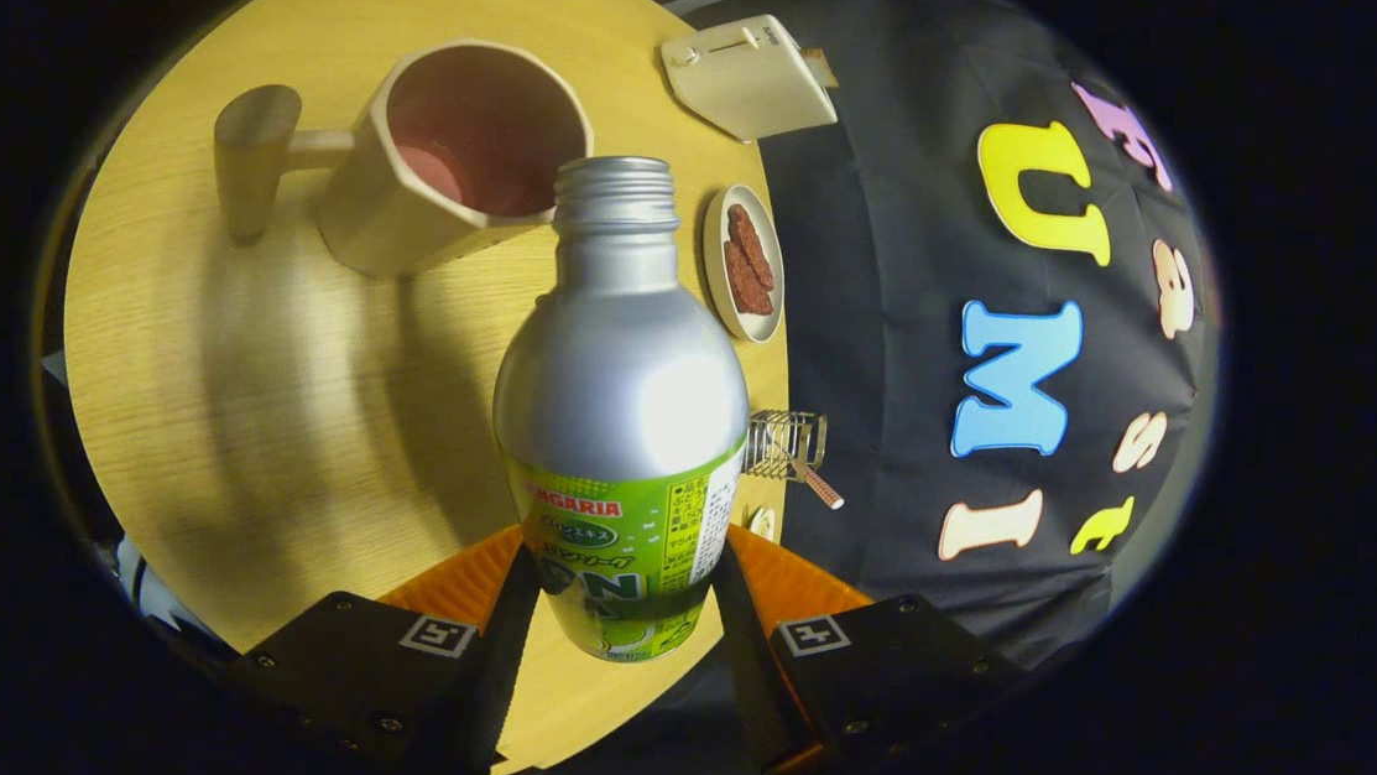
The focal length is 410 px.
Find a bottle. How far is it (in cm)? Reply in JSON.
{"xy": [624, 402], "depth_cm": 7.6}
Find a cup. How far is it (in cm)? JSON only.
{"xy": [455, 157], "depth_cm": 18.5}
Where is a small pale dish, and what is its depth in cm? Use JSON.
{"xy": [724, 280], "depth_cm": 40.1}
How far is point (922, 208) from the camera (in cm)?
52.9
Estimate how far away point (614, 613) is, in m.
0.104
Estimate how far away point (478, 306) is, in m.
0.240
